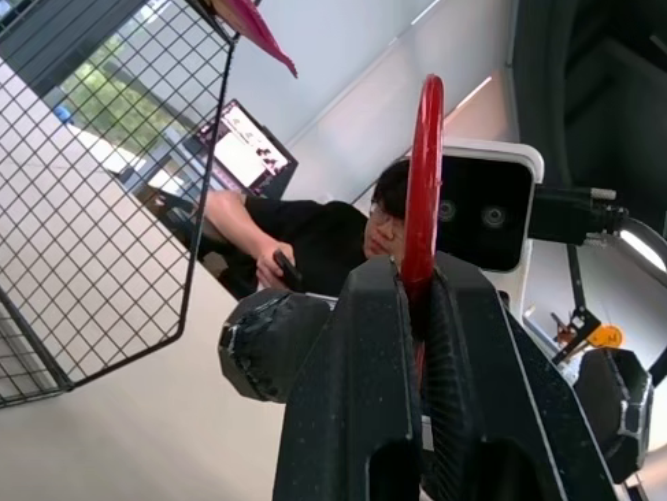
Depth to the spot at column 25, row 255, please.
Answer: Close to 0.383 meters.
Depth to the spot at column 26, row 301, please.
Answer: Close to 0.347 meters.
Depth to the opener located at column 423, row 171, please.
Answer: Close to 0.087 meters.
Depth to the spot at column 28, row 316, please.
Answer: Close to 0.336 meters.
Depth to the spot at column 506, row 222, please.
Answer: Close to 0.182 meters.
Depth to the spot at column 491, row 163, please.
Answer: Close to 0.178 meters.
